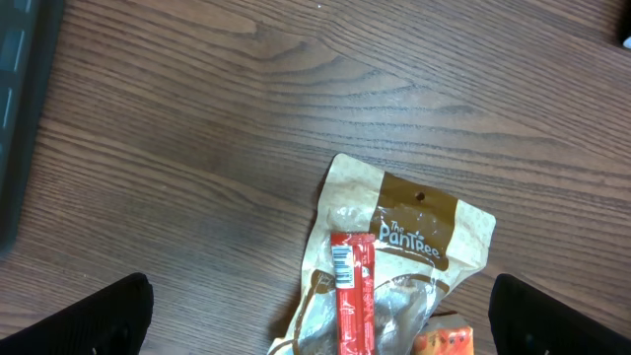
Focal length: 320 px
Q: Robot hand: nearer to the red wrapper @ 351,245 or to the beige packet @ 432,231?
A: red wrapper
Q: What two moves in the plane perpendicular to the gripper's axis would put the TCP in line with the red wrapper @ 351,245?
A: right: 1.1 inches; down: 3.2 inches
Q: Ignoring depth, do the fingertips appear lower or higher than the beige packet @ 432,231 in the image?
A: lower
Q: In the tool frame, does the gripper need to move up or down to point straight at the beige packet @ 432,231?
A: down
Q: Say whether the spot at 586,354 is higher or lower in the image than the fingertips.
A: lower
